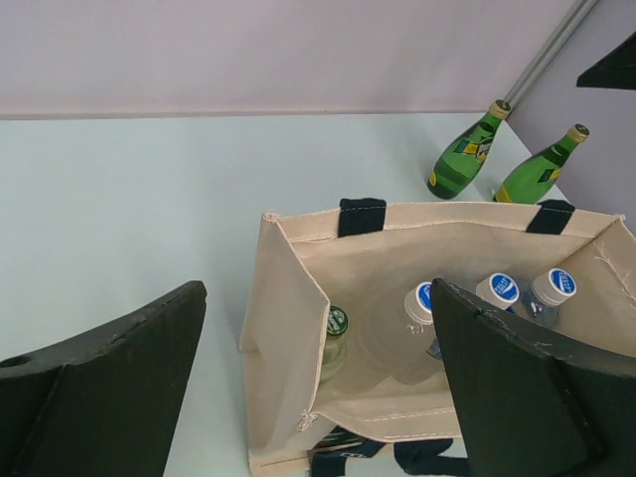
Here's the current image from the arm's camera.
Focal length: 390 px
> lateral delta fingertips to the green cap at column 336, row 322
Right by 14 millimetres
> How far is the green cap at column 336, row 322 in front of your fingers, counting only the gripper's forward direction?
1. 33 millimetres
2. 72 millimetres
2.
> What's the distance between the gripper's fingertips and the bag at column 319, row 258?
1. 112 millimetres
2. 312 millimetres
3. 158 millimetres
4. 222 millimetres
3.
